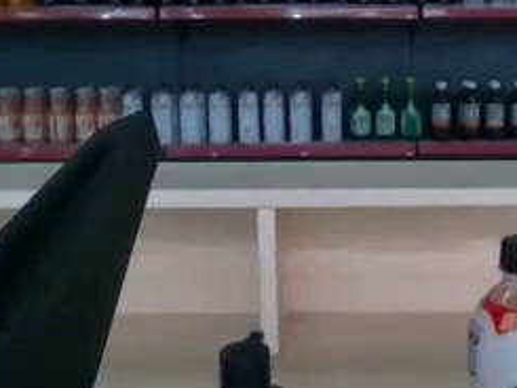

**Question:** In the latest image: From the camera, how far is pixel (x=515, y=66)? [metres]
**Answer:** 2.03

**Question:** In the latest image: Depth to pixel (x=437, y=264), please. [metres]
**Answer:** 0.72

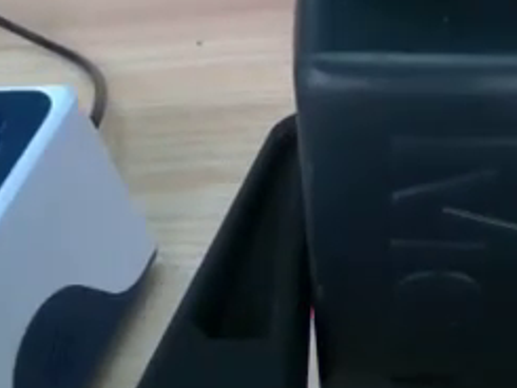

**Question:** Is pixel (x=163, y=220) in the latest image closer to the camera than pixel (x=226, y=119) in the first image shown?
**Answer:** Yes

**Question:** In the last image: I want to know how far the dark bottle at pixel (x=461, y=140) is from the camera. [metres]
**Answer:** 0.06

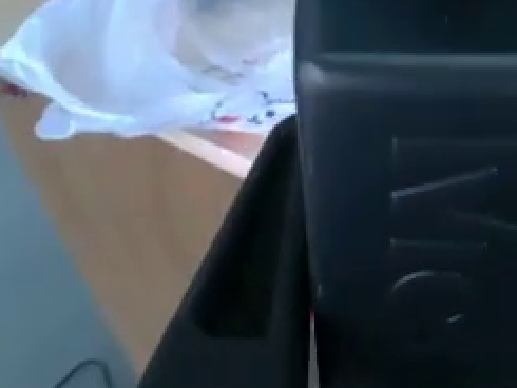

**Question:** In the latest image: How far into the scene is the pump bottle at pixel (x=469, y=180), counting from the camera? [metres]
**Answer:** 0.07

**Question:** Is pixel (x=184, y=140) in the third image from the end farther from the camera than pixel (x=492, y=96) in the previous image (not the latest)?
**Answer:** Yes

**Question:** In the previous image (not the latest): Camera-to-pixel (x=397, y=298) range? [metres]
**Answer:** 0.08

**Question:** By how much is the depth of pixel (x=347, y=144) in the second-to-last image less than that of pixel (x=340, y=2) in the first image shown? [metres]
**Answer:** 1.90

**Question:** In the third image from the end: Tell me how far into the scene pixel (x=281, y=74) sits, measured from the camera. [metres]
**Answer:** 2.20

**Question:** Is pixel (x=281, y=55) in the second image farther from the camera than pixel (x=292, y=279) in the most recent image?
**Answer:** Yes

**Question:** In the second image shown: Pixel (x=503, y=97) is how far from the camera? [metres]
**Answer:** 0.06

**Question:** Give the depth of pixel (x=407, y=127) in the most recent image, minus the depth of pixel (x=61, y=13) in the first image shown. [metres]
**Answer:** -1.91

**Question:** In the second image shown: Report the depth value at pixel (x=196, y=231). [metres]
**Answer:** 0.25

